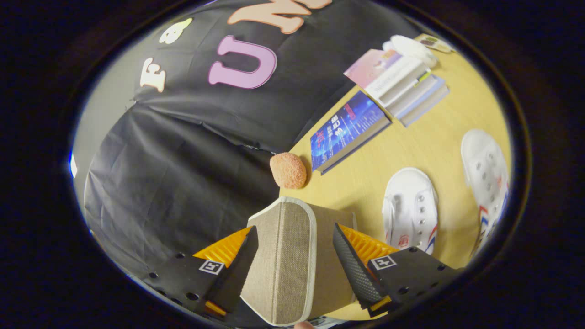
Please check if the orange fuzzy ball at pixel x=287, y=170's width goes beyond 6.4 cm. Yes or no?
Yes
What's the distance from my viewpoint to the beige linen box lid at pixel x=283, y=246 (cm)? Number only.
16
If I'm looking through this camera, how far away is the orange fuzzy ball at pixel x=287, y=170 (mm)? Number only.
486
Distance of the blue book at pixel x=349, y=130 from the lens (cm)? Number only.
35
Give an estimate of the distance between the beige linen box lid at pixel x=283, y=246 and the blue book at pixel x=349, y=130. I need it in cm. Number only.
33
